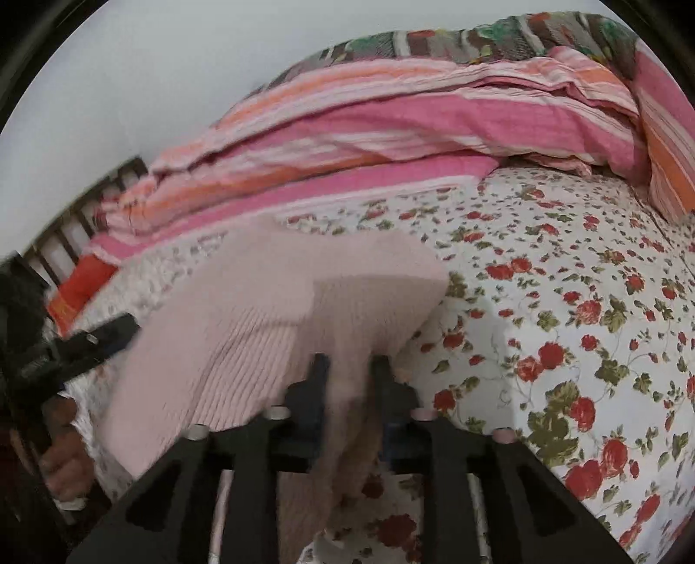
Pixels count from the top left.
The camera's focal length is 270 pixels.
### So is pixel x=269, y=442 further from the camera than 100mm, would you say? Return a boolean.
False

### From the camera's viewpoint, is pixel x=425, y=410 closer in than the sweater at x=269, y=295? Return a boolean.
True

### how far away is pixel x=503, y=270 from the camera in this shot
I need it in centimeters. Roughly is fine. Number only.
19

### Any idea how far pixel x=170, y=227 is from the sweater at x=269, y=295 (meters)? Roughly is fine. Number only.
0.63

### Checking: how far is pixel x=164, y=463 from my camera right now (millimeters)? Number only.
49

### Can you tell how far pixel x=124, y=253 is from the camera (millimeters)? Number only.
639

